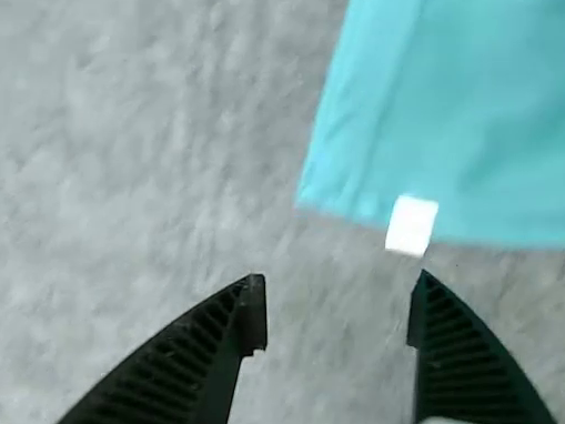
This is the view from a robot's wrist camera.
Q1. Can you tell me whether the surface at (x=495, y=70) or the surface at (x=536, y=413) is closer to the camera?
1. the surface at (x=495, y=70) 2. the surface at (x=536, y=413)
A1. 2. the surface at (x=536, y=413)

Q2. The surface at (x=154, y=23) or the surface at (x=24, y=209): which one is nearer the camera?
1. the surface at (x=154, y=23) 2. the surface at (x=24, y=209)
A2. 1. the surface at (x=154, y=23)

Q3. how far away is the surface at (x=158, y=276) from the camera in this shot
1. 20.1 cm 2. 10.0 cm
A3. 1. 20.1 cm

Q4. Would you say the surface at (x=445, y=301) sits under 20 cm away from the camera?
1. No 2. Yes
A4. 2. Yes

Q5. From the camera, how far is the surface at (x=112, y=10)?
1. 54.6 cm 2. 8.9 cm 3. 29.8 cm 4. 16.3 cm
A5. 4. 16.3 cm

Q6. Find the real distance, not the image one, between the surface at (x=158, y=276) and the surface at (x=154, y=23).
1. 18.5 cm 2. 9.5 cm
A6. 2. 9.5 cm

Q7. Taking depth into account, what's the distance between the surface at (x=536, y=413) and the surface at (x=112, y=10)?
1. 15.8 cm 2. 27.4 cm 3. 9.1 cm
A7. 1. 15.8 cm

Q8. The surface at (x=24, y=209) to the surface at (x=495, y=70), how far?
1. 17.5 cm 2. 8.5 cm
A8. 1. 17.5 cm

